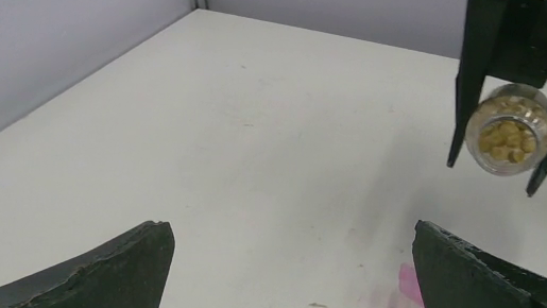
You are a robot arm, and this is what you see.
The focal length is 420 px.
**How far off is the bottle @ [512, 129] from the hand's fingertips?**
I estimate 6.5 in.

